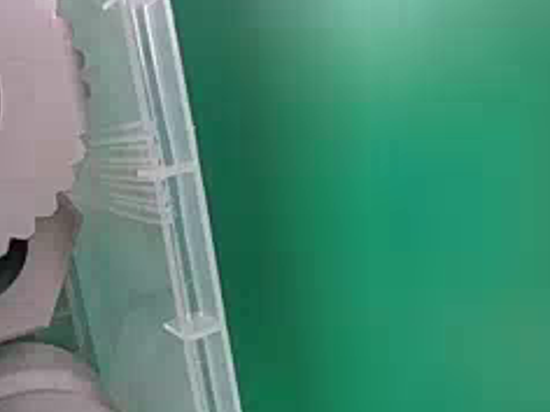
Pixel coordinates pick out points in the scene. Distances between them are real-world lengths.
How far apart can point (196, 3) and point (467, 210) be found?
0.280m

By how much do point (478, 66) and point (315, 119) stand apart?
0.573 feet

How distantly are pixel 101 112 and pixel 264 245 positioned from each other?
19.9cm

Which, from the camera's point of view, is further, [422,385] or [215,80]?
[422,385]

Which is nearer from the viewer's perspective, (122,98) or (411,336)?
(122,98)

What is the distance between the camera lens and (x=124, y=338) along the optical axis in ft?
0.643

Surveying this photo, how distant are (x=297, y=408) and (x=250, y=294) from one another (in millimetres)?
93

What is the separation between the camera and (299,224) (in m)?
0.356

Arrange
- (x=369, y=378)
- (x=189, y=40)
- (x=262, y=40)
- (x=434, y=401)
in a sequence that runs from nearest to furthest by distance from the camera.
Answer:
(x=189, y=40), (x=262, y=40), (x=369, y=378), (x=434, y=401)

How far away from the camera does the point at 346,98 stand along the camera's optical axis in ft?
1.227

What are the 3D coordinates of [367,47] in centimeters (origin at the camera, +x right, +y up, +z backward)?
(6.6, 11.7, -38.3)

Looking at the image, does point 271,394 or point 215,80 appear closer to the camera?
point 215,80

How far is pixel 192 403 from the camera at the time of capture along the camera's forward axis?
0.150 meters

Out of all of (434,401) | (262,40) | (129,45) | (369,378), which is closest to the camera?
(129,45)

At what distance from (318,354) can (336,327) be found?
24mm

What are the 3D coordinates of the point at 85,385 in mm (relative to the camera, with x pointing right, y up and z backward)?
(-85, -81, -216)

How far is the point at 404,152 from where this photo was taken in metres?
0.405

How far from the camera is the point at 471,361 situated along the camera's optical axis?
45.8 cm

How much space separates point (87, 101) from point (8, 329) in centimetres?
10.2

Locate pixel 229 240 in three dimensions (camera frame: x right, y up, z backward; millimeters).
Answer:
(-31, -23, -328)

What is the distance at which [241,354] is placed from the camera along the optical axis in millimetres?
336

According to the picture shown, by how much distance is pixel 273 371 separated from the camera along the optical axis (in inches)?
13.77

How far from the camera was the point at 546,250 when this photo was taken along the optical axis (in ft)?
1.667
